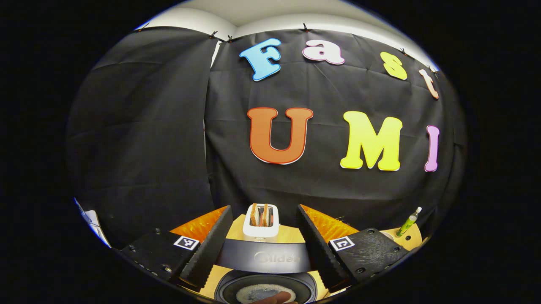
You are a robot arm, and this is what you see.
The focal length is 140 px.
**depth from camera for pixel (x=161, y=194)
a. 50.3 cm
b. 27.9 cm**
a

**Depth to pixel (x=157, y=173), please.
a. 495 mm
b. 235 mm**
a

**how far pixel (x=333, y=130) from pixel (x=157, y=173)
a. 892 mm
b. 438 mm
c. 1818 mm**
a

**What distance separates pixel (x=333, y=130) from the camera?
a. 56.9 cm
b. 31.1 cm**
a

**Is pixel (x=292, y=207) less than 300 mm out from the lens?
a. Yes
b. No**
b

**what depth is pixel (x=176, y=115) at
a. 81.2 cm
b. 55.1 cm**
b

